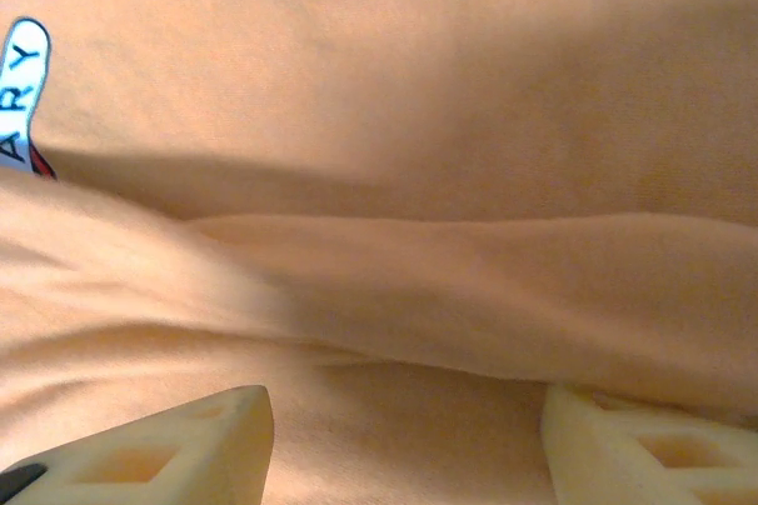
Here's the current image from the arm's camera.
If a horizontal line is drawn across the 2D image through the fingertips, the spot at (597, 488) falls below it.
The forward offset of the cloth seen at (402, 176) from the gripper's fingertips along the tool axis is 0.03 m.
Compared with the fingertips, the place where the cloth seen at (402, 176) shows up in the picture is higher.
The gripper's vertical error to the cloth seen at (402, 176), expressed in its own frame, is 0.03 m up.
